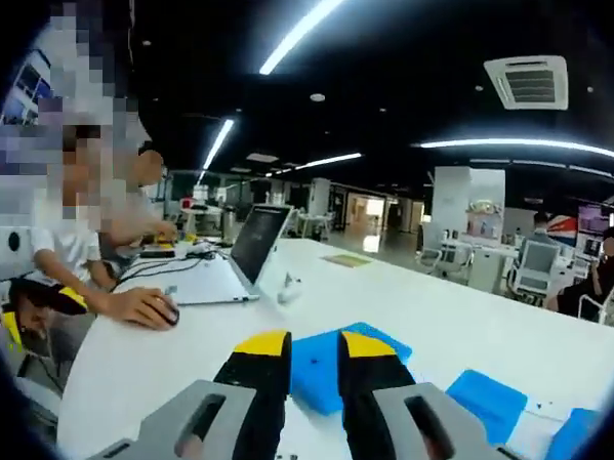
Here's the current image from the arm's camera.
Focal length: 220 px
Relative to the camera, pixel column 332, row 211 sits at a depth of 490.9 centimetres.
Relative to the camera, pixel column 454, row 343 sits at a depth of 33.6 centimetres.
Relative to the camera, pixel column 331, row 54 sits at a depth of 175.4 centimetres.
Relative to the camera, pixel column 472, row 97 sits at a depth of 165.6 centimetres.
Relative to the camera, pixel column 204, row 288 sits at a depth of 52.6 centimetres.
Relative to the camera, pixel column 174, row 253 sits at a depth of 82.1 centimetres.
